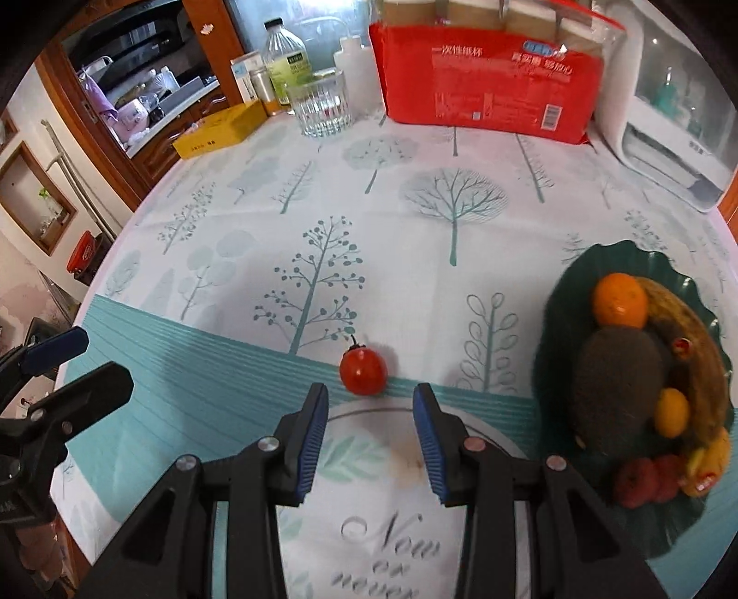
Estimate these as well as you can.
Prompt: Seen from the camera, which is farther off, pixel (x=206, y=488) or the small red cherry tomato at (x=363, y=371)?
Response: The small red cherry tomato at (x=363, y=371)

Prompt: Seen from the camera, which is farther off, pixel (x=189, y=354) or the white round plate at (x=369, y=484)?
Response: Pixel (x=189, y=354)

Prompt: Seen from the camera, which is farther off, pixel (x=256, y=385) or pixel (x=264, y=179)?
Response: Pixel (x=264, y=179)

